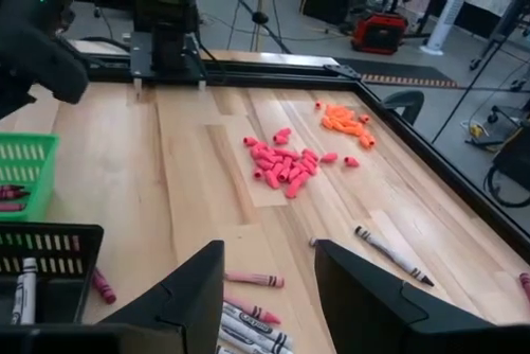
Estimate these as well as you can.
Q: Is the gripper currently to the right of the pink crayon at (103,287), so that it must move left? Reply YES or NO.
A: YES
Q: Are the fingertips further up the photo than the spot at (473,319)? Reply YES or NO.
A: YES
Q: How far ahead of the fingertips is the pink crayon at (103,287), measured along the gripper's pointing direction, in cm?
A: 13.6cm
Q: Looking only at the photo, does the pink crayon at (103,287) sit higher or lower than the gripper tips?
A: lower
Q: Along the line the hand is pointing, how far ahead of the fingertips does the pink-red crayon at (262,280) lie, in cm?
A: 16.7cm
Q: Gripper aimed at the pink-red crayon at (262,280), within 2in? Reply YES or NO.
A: NO
